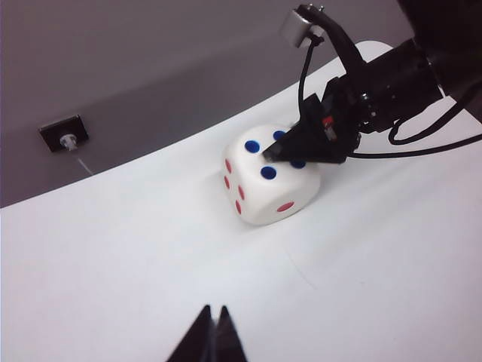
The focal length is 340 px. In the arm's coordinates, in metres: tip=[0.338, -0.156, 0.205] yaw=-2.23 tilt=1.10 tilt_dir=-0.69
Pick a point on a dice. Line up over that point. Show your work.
Dice: at (267, 184)
Spot straight below the gripper: below the picture
Error right in the picture ~ 0.040 m
Error up in the picture ~ 0.166 m
Picture right, in the arm's axes = (cos(yaw), sin(yaw)) = (cos(-2.23), sin(-2.23)) = (-0.612, -0.790)
Picture up, in the arm's axes = (-sin(yaw), cos(yaw)) = (0.790, -0.612)
Move = error right * picture right + error up * picture up = 0.040 * (-0.612, -0.790) + 0.166 * (0.790, -0.612) = (0.107, -0.133) m
Target = tip + move = (0.338, -0.156) + (0.107, -0.133) = (0.445, -0.289) m
Length of the move = sqrt(0.107**2 + (-0.133)**2) = 0.171 m
Lined up already (within 0.02 m)? 0.171 >= 0.02, so no
